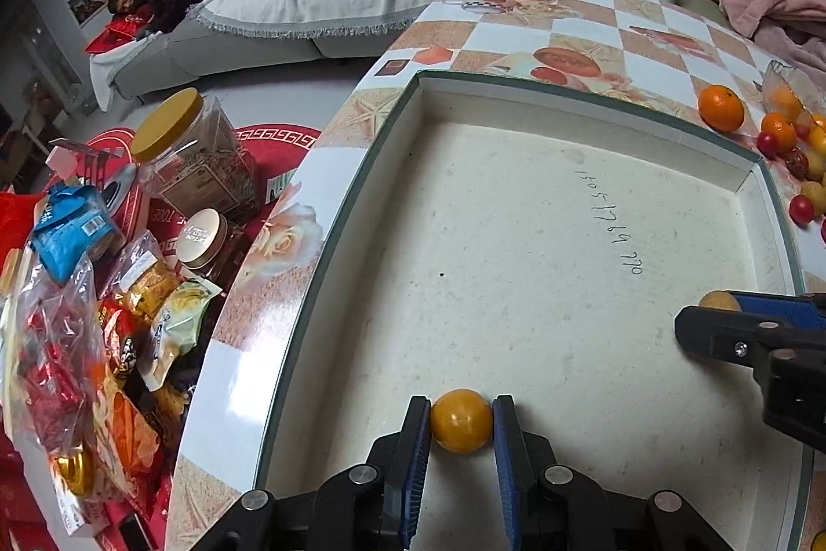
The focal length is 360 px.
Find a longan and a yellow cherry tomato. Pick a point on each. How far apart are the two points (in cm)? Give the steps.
Longan: at (719, 300), depth ≈ 12.1 cm
Yellow cherry tomato: at (462, 420), depth ≈ 11.1 cm
Difference in the image plane ≈ 11.5 cm
Depth difference = 12.1 - 11.1 = 1.0 cm
Total distance = √(difference in the image plane² + depth difference²) = √(11.5² + 1.0²) = 11.5 cm
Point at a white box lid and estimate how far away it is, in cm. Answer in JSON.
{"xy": [517, 110], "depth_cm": 17.3}
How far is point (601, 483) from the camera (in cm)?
11.9
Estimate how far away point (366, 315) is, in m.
0.147
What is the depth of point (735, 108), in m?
0.170
